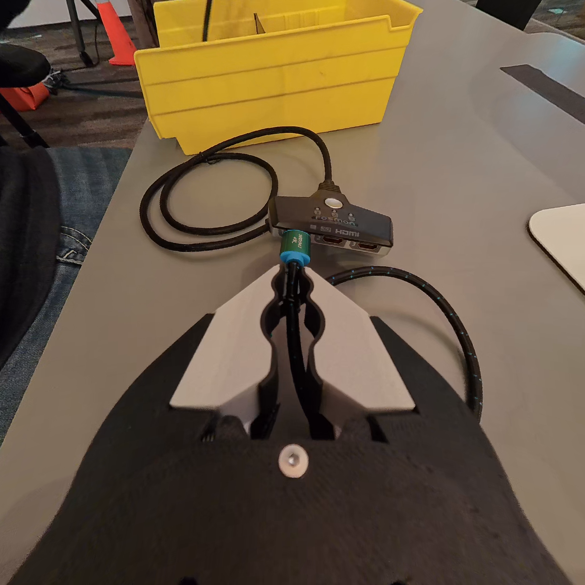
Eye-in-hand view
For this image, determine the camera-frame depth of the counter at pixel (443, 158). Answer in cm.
Roughly 28.5 cm.

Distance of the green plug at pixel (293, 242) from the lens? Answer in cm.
Roughly 15.7 cm.

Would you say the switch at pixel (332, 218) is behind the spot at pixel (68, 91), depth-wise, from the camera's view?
No.

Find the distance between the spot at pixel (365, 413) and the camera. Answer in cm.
Roughly 6.3 cm.

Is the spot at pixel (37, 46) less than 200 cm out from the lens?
No.

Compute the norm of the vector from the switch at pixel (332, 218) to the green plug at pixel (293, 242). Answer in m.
Roughly 0.043 m.

